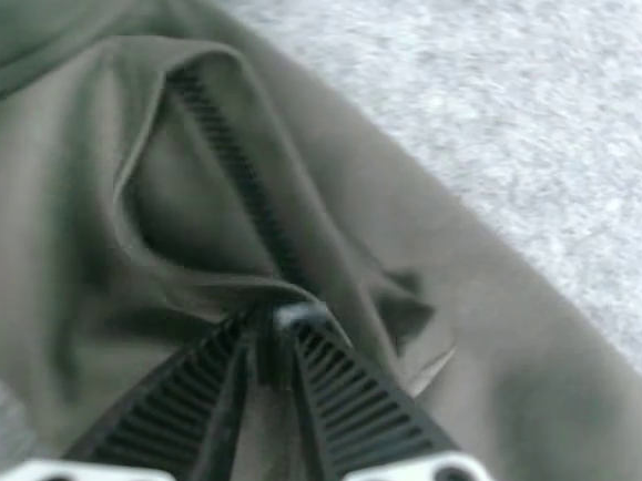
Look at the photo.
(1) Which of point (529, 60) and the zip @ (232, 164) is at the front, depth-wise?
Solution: The zip @ (232, 164).
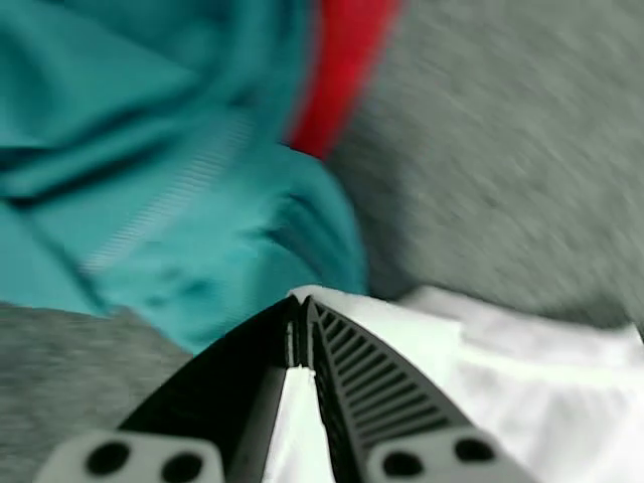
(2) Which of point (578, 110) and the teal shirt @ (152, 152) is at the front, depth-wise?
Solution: The teal shirt @ (152, 152).
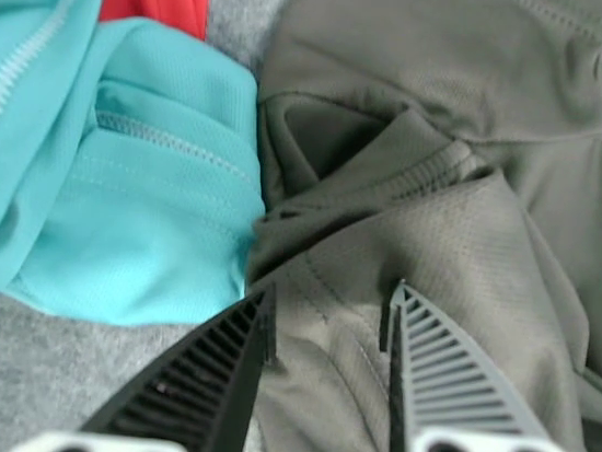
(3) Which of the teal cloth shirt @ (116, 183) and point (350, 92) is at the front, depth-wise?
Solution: The teal cloth shirt @ (116, 183).
